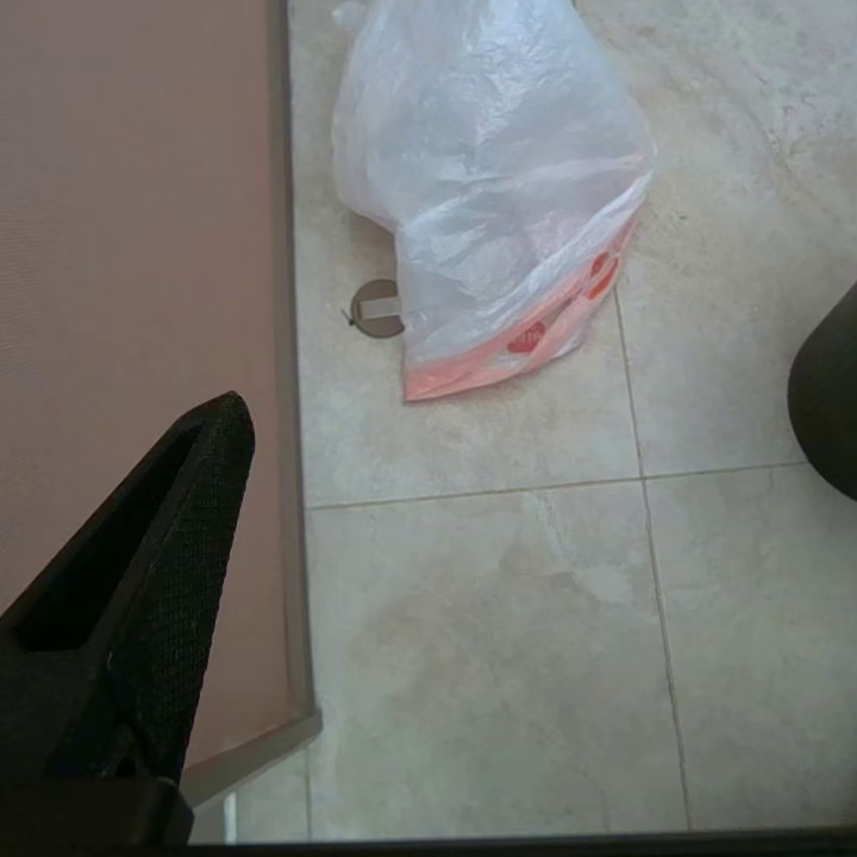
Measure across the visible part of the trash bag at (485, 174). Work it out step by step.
Actual size ≈ 26.2 cm
Endpoints: (362, 215), (645, 123)
Size in the image = √((645 - 362)² + (215 - 123)²) = 298 px
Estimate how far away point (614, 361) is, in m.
0.713
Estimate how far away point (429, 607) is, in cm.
64.8
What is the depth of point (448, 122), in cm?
60.6
